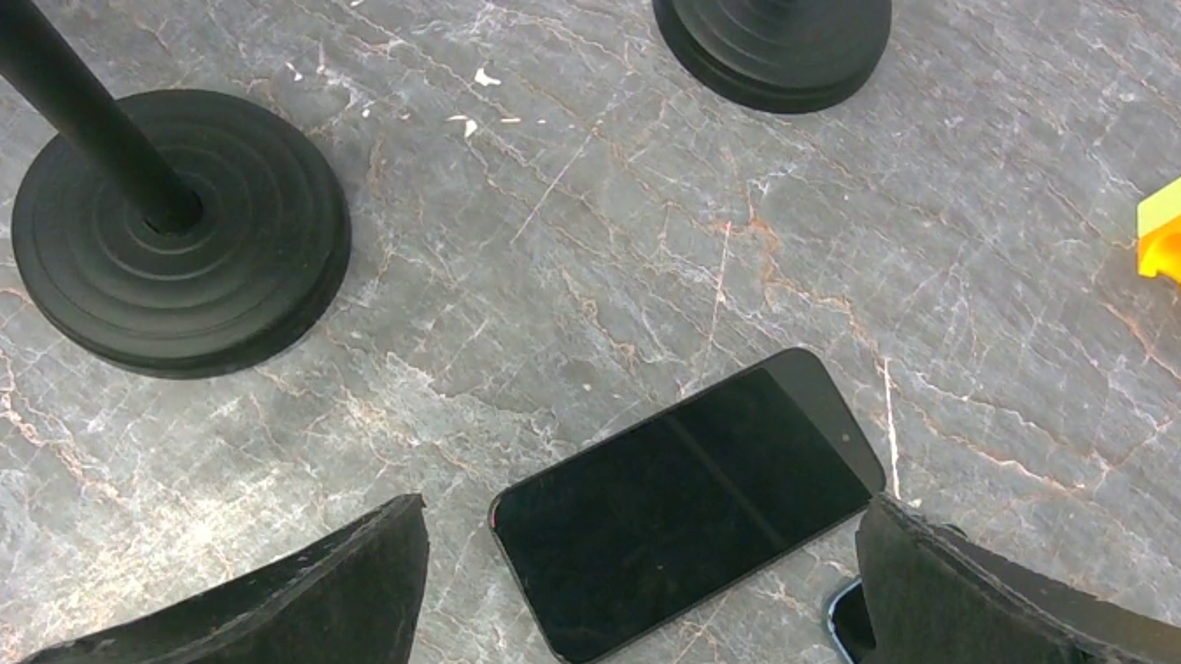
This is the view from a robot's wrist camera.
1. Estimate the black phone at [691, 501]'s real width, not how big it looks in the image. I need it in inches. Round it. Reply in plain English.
The black phone at [691, 501] has a width of 3 inches.
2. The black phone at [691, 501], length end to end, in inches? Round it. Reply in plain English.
The estimated length of the black phone at [691, 501] is 6 inches.
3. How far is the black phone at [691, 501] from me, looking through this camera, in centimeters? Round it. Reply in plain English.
The camera is separated from the black phone at [691, 501] by 29 centimeters.
